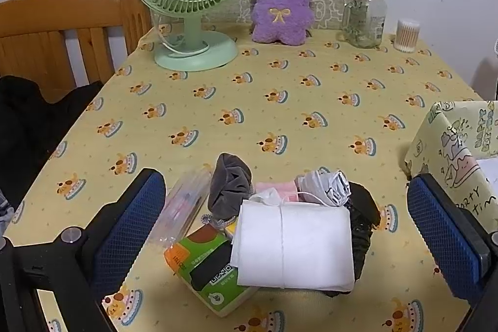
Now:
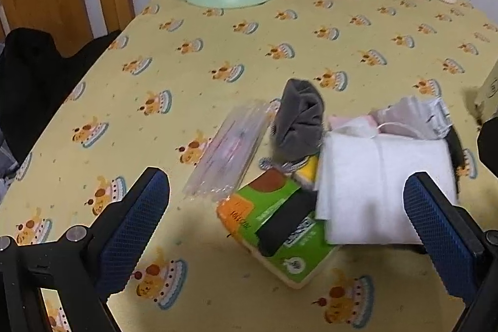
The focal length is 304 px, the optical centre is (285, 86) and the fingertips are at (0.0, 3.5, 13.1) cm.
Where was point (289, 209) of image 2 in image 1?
[216, 257]
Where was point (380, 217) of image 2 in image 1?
[279, 268]
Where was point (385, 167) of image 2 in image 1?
[284, 231]
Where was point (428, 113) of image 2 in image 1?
[327, 185]
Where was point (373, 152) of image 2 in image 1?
[276, 218]
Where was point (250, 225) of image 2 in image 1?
[186, 267]
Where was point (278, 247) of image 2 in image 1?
[204, 284]
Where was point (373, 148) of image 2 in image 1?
[277, 214]
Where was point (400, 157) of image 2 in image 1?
[299, 222]
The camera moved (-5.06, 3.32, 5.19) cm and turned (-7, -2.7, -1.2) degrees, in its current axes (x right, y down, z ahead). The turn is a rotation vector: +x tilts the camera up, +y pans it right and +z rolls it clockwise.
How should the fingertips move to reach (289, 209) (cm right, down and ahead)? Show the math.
Same point in image 1: (216, 257)
Lens distortion: too large to triangulate
Depth by eye ≈ 17.7 cm
Right of the camera ≈ 0.2 cm
Down from the camera ≈ 7.7 cm
Offset = (right, down, depth) - fingertips = (0.2, 7.7, 17.7) - (0.0, 3.5, 13.1) = (0.2, 4.2, 4.6) cm
Would closing now pinch that exact spot? no
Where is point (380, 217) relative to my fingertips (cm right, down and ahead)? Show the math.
Same point in image 1: (279, 268)
Lens distortion: too large to triangulate
Depth by eye ≈ 15.0 cm
Right of the camera ≈ 5.2 cm
Down from the camera ≈ 7.2 cm
Offset = (right, down, depth) - fingertips = (5.2, 7.2, 15.0) - (0.0, 3.5, 13.1) = (5.2, 3.7, 1.9) cm
Would closing now pinch that exact spot? no
